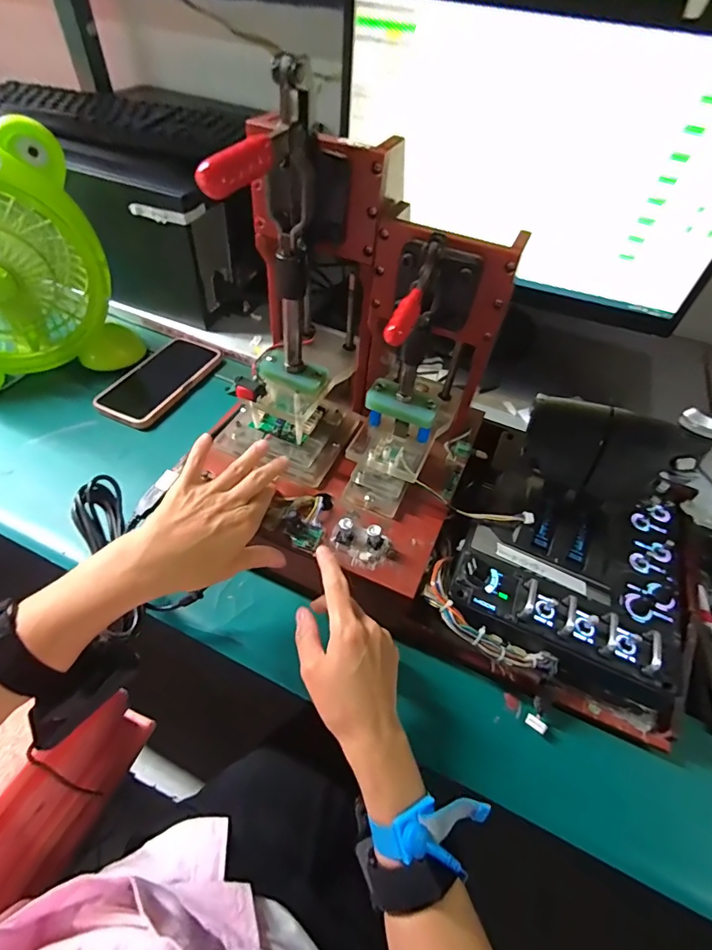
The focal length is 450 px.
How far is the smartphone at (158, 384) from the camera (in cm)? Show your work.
Edges: (114, 419), (208, 346)
True size parallel to the image plane ≈ 16.1 cm
Size in the image = √((208 - 114)² + (419 - 346)²) = 119 px
Depth = focal length × true size / size in the image = 450 × 16.1 / 119 = 60.9 cm
